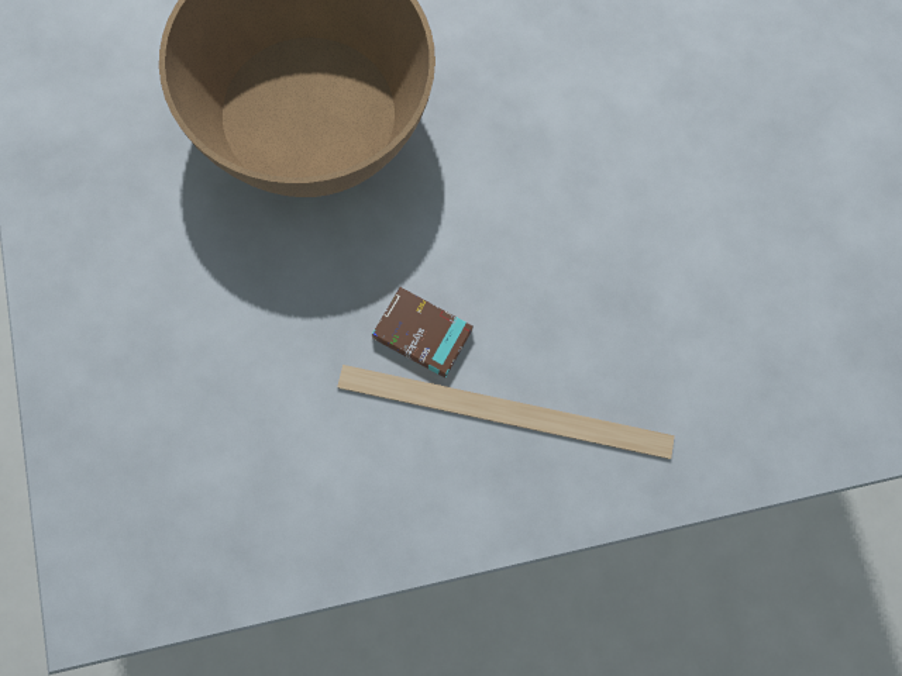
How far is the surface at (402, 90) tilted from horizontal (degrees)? ~67 degrees.
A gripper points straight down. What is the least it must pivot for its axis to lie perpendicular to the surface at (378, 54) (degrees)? ~65 degrees.
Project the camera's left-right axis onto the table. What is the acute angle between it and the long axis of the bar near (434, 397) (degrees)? ~12 degrees.
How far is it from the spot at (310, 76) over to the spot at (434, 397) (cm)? ~27.2 centimeters.
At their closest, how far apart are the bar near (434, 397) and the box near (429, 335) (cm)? ~0.6 centimeters.
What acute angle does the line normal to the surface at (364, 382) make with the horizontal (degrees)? ~90 degrees.
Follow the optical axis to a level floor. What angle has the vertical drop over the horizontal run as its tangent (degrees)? ~75 degrees.
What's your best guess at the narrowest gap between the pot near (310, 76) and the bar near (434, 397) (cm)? ~12.2 centimeters.
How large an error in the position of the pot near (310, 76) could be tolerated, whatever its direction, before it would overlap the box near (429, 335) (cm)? ~7.9 centimeters.
